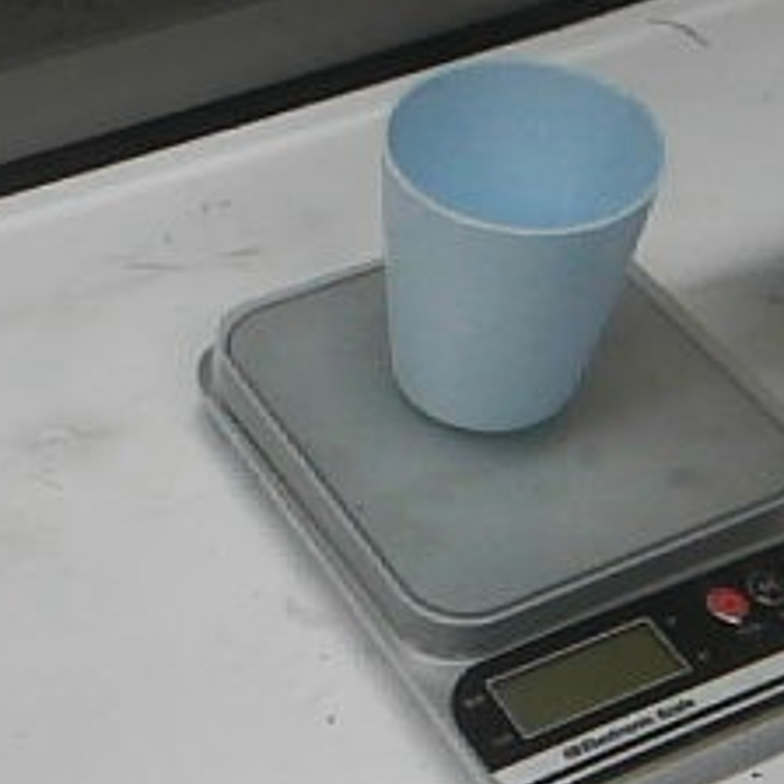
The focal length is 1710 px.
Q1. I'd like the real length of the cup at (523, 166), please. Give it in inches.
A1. 4.0 inches

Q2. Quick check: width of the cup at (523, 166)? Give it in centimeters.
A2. 6.6 centimeters

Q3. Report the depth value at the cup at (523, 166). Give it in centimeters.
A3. 48.9 centimeters

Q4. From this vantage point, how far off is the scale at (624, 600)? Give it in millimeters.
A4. 481 millimeters

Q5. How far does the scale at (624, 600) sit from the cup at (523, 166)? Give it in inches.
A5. 5.0 inches

